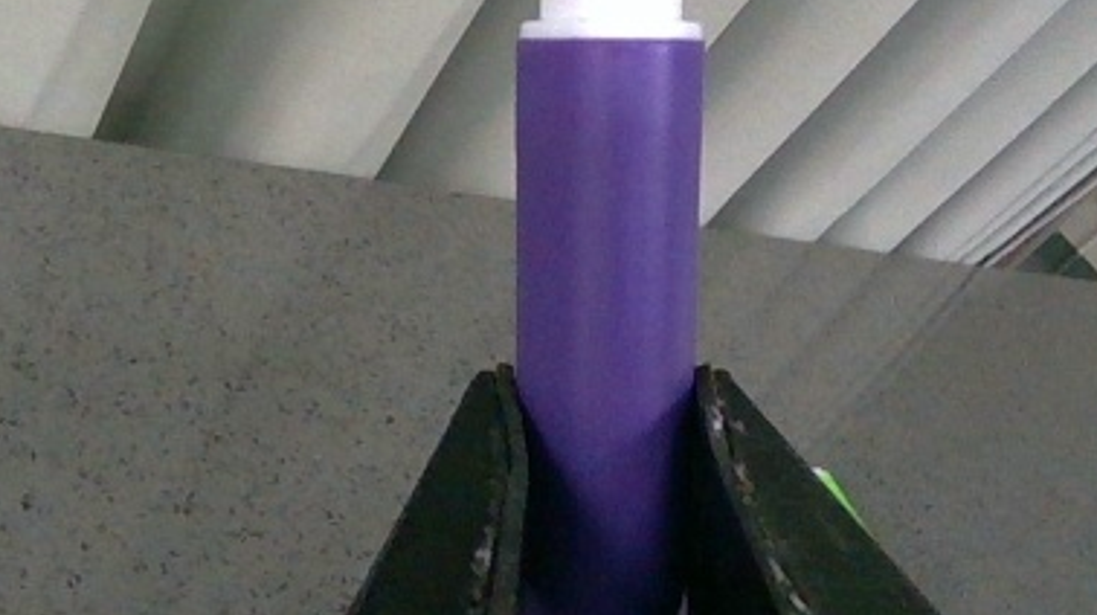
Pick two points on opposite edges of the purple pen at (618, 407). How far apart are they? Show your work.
Real size ≈ 1.3 cm
Endpoints: (522, 407), (685, 408)
Size in the image = √((685 - 522)² + (408 - 407)²) = 163 px
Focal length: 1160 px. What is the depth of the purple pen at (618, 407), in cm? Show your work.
Depth = focal length · real size / size in the image = 1160 · 1.3 / 163 = 9.3 cm
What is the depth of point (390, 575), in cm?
7.3
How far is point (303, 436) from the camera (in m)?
0.37
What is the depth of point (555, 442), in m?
0.09
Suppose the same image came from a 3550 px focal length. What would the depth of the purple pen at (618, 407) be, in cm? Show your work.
Depth = focal length · real size / size in the image = 3550 · 1.3 / 163 = 28.3 cm
